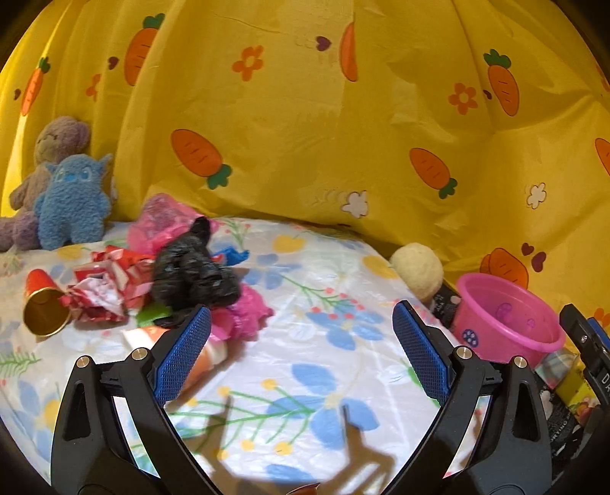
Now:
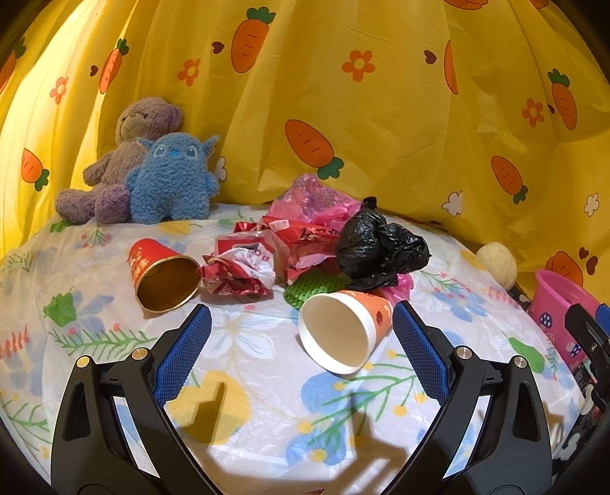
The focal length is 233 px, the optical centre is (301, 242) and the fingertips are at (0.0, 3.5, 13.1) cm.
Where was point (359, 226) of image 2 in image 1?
[160, 258]
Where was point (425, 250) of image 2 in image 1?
[228, 283]
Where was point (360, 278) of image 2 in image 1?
[174, 312]
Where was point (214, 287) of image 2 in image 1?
[78, 314]
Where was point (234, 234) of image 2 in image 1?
[88, 264]
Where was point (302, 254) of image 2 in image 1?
[138, 283]
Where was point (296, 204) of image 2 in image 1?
[141, 228]
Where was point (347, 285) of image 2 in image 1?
[156, 320]
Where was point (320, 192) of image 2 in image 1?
[164, 213]
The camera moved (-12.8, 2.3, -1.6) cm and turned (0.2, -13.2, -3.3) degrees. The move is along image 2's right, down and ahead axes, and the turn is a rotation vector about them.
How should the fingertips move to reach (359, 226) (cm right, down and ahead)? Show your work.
Same point in image 1: (160, 258)
Lens distortion: too large to triangulate
Estimated depth ~ 21.0 cm
Right of the camera = (x - centre x) * depth / focal length = (359 - 301) * 21.0 / 233 = 5.2 cm
Down from the camera = (y - centre y) * depth / focal length = (226 - 242) * 21.0 / 233 = -1.4 cm
Offset = (right, down, depth) - fingertips = (5.2, -1.4, 21.0) - (0.0, 3.5, 13.1) = (5.2, -4.9, 7.9) cm
Would the fingertips close on that exact spot? no
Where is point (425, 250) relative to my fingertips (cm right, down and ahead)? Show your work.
Same point in image 1: (228, 283)
Lens distortion: too large to triangulate
Estimated depth ~ 18.8 cm
Right of the camera ~ 11.1 cm
Down from the camera ~ 0.7 cm
Offset = (right, down, depth) - fingertips = (11.1, 0.7, 18.8) - (0.0, 3.5, 13.1) = (11.1, -2.8, 5.7) cm
Would the fingertips close on that exact spot? no
